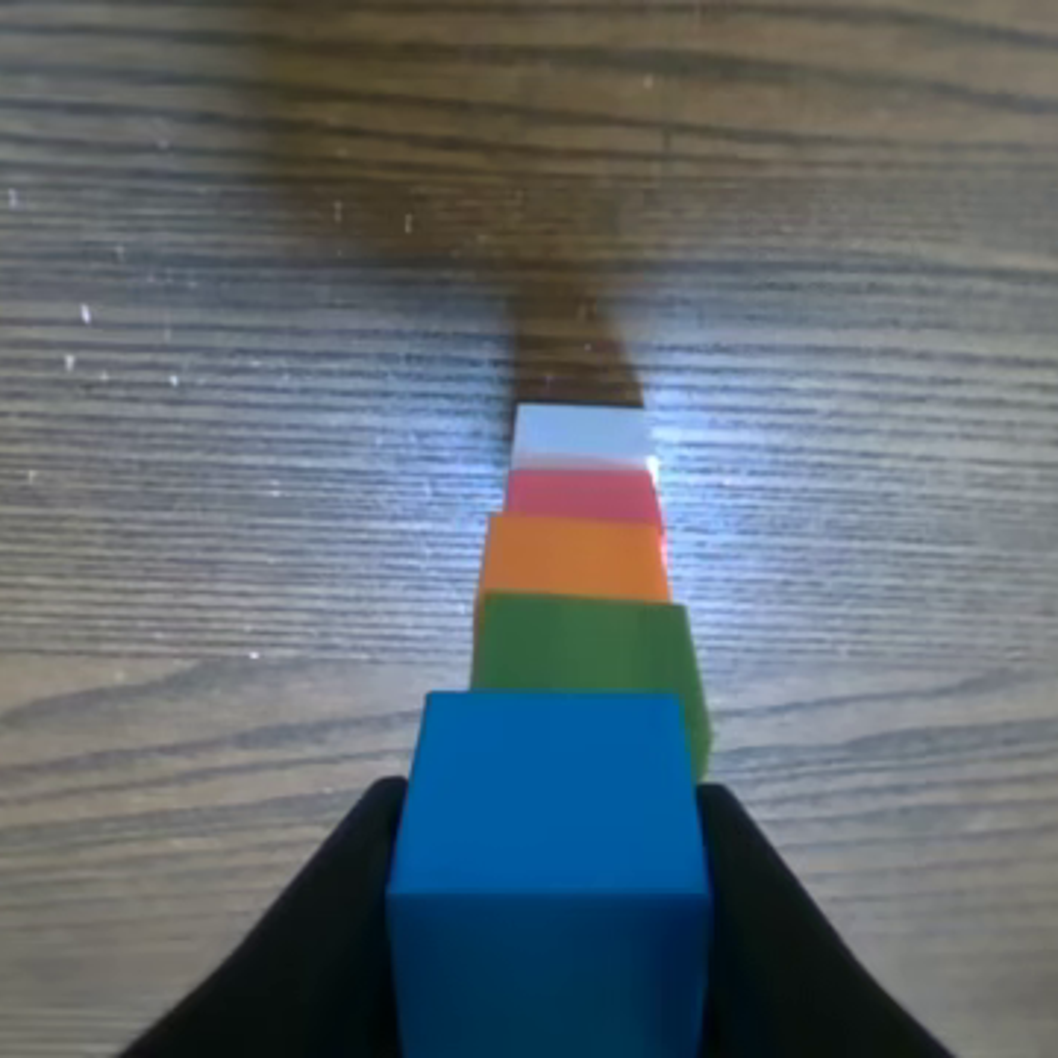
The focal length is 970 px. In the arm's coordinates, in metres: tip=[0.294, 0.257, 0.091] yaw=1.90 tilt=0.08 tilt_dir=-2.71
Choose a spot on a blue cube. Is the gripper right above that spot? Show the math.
Blue cube: pixel (551, 839)
Spot straight below the gripper: (547, 834)
Error right in the image ≈ 0.000 m
Error up in the image ≈ 0.013 m
Image right, in the arm's axes = (cos(yaw), sin(yaw)) = (cos(1.90), sin(1.90)) = (-0.323, 0.946)
Image up, in the arm's axes = (-sin(yaw), cos(yaw)) = (-0.946, -0.323)
Move = error right × image right + error up × image up = 0.000 × (-0.323, 0.946) + 0.013 × (-0.946, -0.323) = (-0.012, -0.004) m
Goal = tip + move = (0.294, 0.257) + (-0.012, -0.004) = (0.282, 0.253) m
Length of the move = √((-0.012)² + (-0.004)²) = 0.013 m
Lined up (within 0.02 m)? 0.013 < 0.02, so yes
